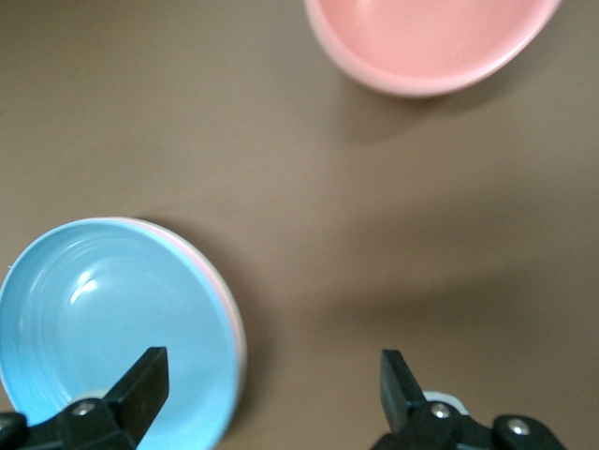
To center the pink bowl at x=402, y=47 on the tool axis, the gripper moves 7.8 cm to the right and 16.8 cm up.
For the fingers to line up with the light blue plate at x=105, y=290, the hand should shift 14.7 cm to the left.
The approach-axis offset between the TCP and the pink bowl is 9.3 cm.
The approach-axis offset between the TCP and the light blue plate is 12.8 cm.
